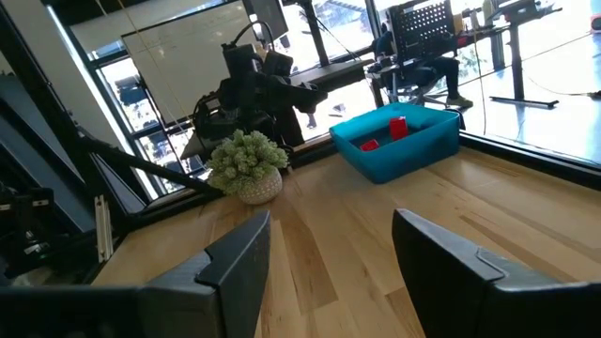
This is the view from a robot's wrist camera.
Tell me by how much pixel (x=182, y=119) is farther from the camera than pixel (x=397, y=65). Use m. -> 0.64 meters
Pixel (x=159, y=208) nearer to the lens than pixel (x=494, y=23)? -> yes
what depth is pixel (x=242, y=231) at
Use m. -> 0.09 meters
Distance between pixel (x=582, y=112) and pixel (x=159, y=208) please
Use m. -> 3.06 meters
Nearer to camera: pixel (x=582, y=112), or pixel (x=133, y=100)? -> pixel (x=582, y=112)
